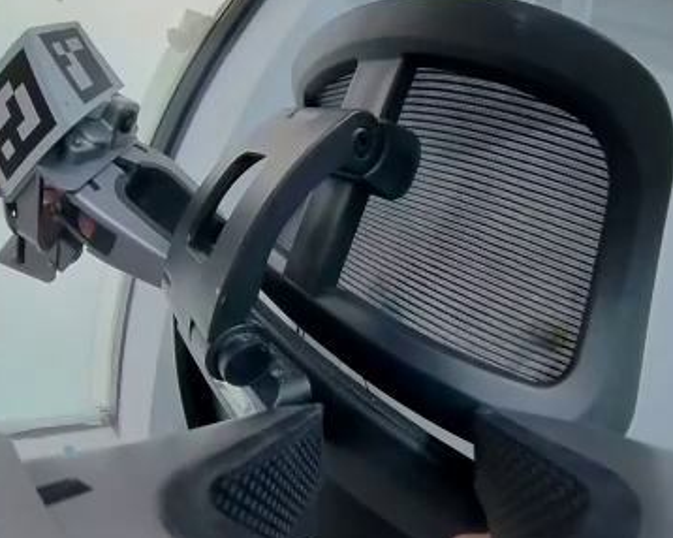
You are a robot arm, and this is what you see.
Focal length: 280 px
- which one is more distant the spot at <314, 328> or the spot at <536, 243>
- The spot at <314, 328>.
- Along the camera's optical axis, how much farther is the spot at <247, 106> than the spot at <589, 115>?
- Around 52.8 cm.
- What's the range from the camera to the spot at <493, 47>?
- Around 9.3 cm.
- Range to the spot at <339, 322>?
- Around 12.3 cm.
